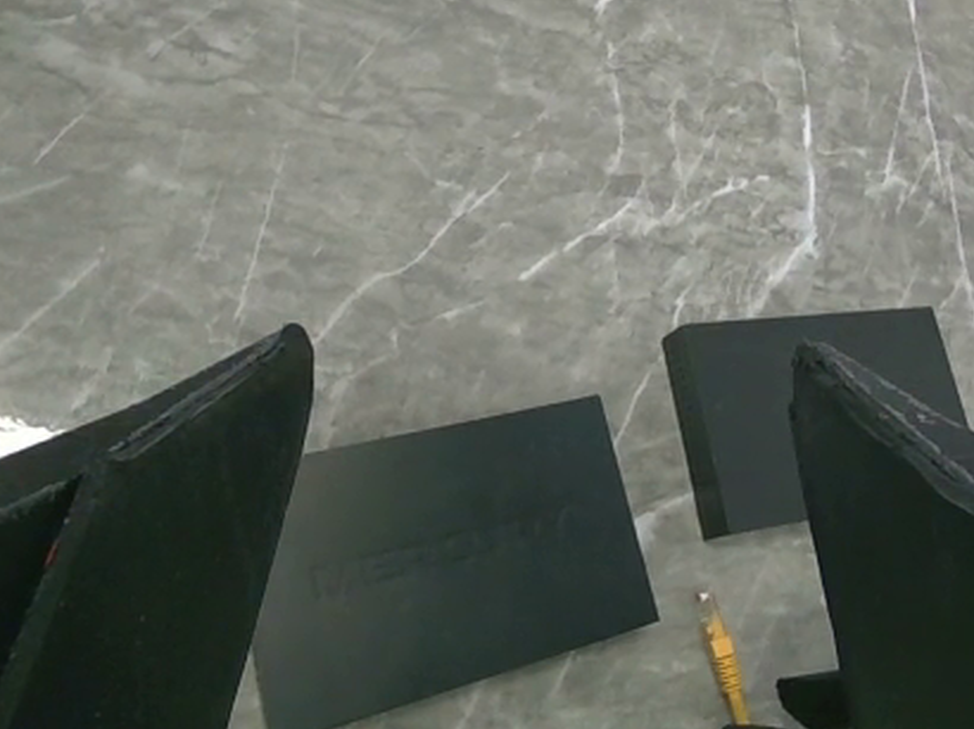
lateral move to align with the yellow plug at (x=718, y=644):
Right 2.5 in
end effector approach distance the yellow plug at (x=718, y=644):
1.8 in
